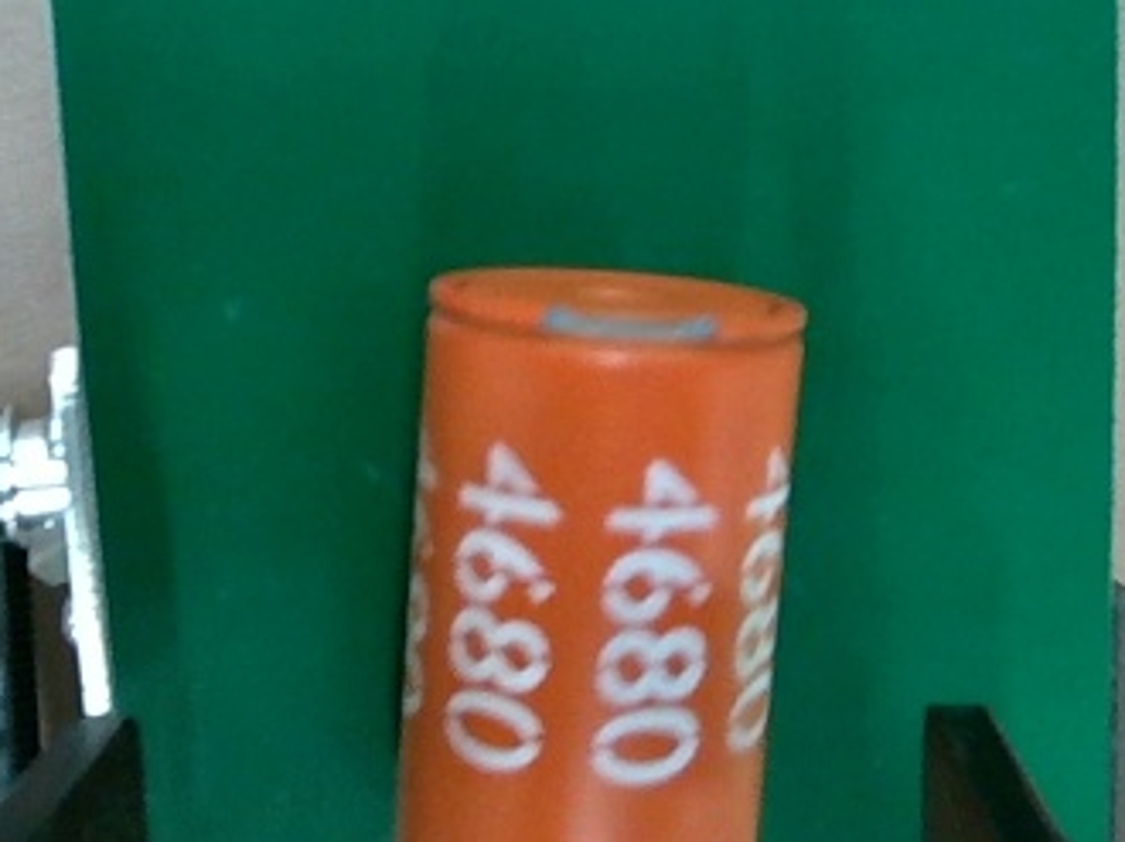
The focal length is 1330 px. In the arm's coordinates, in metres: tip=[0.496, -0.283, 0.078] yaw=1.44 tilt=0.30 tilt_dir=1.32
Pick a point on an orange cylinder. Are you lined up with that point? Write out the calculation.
Orange cylinder: at (598, 656)
Going straight down, the gripper lands at: (541, 742)
Gap right in the picture ~ 0.002 m
Gap up in the picture ~ 0.019 m
Picture right, in the arm's axes = (cos(yaw), sin(yaw)) = (cos(1.44), sin(1.44)) = (0.130, 0.991)
Picture up, in the arm's axes = (-sin(yaw), cos(yaw)) = (-0.991, 0.130)
Move = gap right * picture right + gap up * picture up = 0.002 * (0.130, 0.991) + 0.019 * (-0.991, 0.130) = (-0.019, 0.004) m
Goal = tip + move = (0.496, -0.283) + (-0.019, 0.004) = (0.477, -0.279) m
Length of the move = sqrt((-0.019)**2 + 0.004**2) = 0.019 m
Lined up (within 0.02 m)? 0.019 < 0.02, so yes
